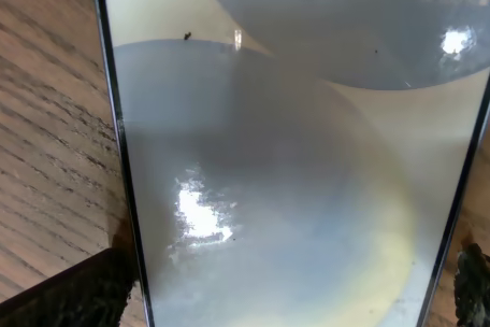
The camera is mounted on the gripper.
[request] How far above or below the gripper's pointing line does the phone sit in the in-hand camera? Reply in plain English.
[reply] That's 4.0 centimetres up, gripper frame.
